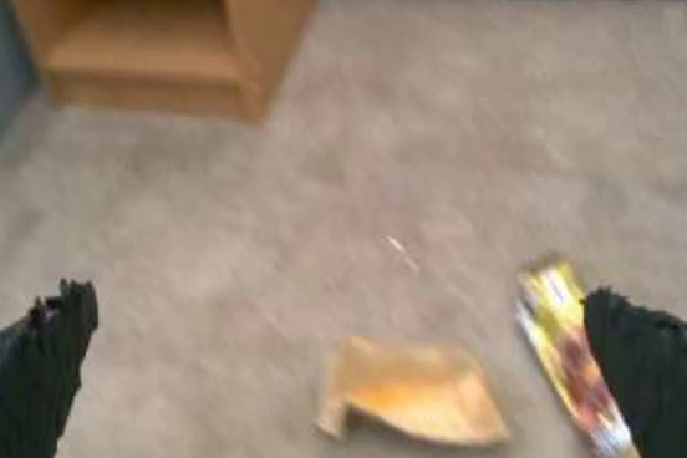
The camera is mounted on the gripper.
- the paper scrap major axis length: 16.2 cm.
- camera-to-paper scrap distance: 57.7 cm.
